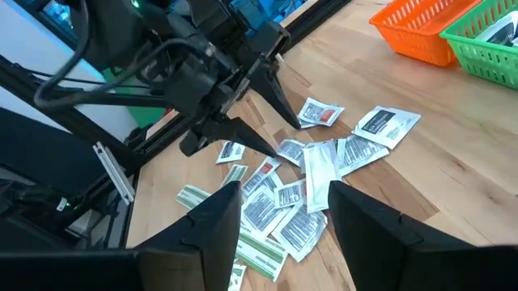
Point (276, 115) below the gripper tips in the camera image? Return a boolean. False
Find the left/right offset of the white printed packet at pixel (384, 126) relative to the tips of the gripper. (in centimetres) right by 12.4
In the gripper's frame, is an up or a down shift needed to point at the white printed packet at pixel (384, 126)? down
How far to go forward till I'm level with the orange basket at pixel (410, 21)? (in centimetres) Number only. 29.3
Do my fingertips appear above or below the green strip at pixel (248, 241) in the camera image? Above
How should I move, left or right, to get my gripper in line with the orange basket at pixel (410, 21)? right
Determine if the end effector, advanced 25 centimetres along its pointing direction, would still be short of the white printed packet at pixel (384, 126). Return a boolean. False
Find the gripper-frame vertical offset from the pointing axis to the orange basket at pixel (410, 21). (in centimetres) up by 8.9
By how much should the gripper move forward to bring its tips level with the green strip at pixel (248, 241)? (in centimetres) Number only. 14.5
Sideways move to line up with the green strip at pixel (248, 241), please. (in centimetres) left by 2.7
